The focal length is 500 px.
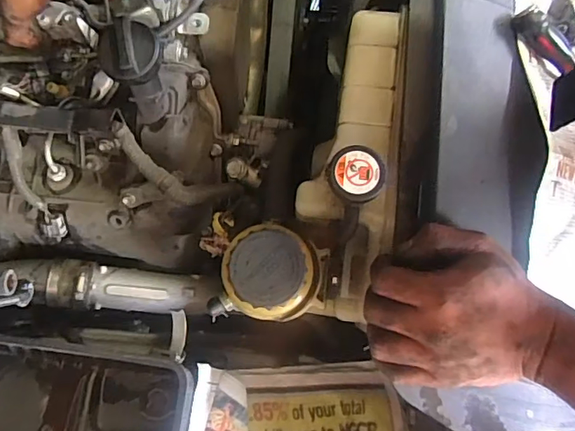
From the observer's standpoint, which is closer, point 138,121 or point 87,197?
point 138,121

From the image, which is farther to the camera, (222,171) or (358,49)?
(222,171)

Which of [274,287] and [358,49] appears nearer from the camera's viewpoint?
[274,287]

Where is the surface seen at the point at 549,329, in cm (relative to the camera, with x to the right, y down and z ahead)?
(18.9, 8.1, 37.8)

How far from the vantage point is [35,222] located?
1.829 ft

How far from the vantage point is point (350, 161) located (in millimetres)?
424

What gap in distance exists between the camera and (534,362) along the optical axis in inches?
15.44

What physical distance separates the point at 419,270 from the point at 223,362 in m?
0.344

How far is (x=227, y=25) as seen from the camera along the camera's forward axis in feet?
1.752

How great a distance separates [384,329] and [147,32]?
317 millimetres

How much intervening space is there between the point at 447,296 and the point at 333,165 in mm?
136

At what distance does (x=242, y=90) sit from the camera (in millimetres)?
724

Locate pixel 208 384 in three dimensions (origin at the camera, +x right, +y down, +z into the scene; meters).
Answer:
(-0.089, 0.186, 0.565)

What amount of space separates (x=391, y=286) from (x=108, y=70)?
295 millimetres

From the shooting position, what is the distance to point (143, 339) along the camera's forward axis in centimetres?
66.2

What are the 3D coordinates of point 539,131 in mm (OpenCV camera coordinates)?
(232, -80, 469)

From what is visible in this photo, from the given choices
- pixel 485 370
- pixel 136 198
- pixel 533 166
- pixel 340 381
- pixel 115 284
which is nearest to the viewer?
pixel 485 370

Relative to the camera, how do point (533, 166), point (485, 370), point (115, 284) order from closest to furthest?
point (485, 370), point (533, 166), point (115, 284)

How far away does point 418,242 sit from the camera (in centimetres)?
40.1

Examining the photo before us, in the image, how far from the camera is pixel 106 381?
1.903 feet

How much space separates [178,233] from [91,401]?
0.213 metres

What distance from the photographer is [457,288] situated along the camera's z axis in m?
0.374

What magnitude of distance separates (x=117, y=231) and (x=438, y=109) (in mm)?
368
